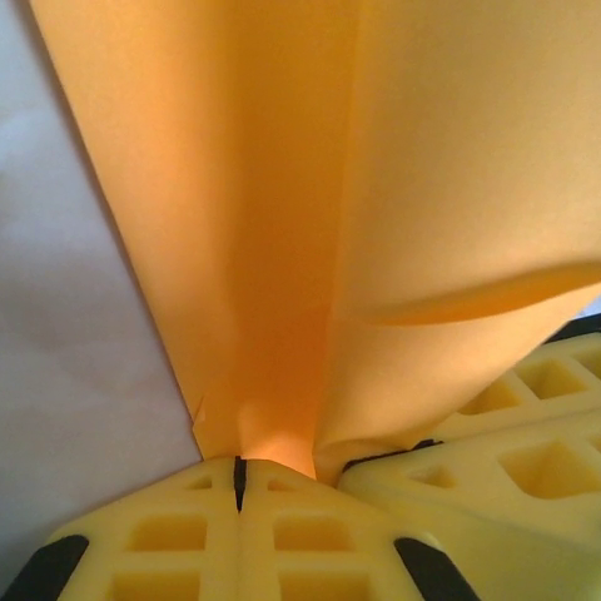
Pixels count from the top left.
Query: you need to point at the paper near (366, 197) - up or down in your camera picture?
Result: up
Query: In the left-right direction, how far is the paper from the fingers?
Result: right 14 mm
